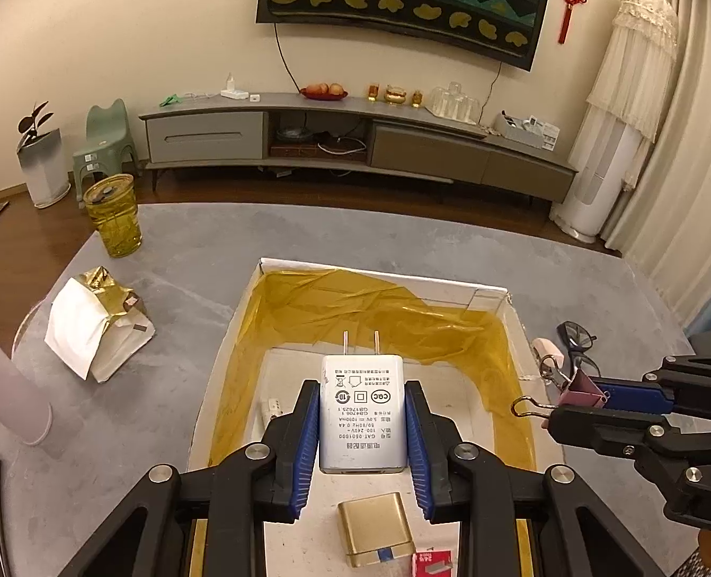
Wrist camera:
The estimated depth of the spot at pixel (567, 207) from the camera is 1.6m.
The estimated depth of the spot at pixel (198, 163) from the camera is 1.4m.
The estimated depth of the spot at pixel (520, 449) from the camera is 0.2m.
